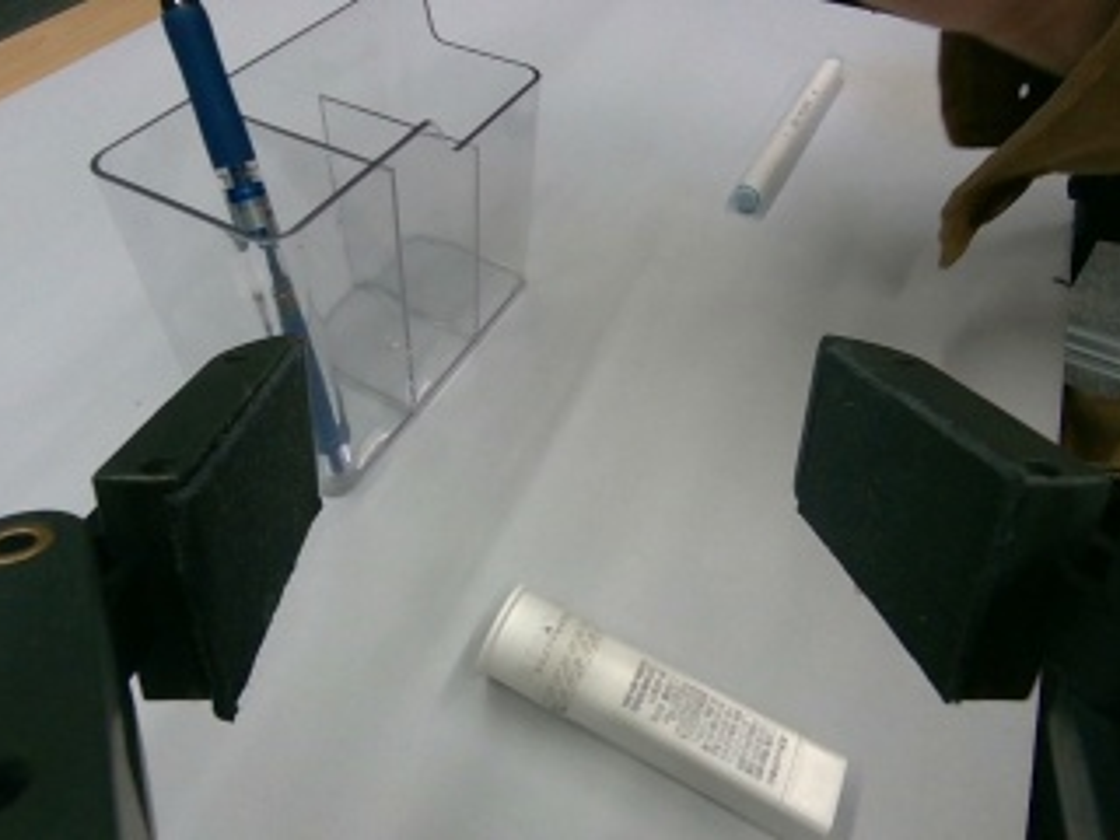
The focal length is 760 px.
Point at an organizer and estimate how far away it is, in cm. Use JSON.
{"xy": [435, 141], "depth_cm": 19.9}
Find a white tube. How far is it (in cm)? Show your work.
Location: (733, 754)
Endpoints: (644, 760), (688, 676)
Apparent size = √((688 − 644)² + (760 − 676)²) = 95 px
Real size ≈ 2.3 cm
Distance from the camera = focal length × real size / apparent size = 760 × 2.3 / 95 = 18.4 cm
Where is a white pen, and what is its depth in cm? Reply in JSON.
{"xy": [764, 180], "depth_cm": 34.3}
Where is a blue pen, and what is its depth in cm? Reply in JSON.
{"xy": [250, 208], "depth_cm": 20.6}
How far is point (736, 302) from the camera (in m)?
0.305
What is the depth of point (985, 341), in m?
0.295
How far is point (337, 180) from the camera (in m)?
0.198
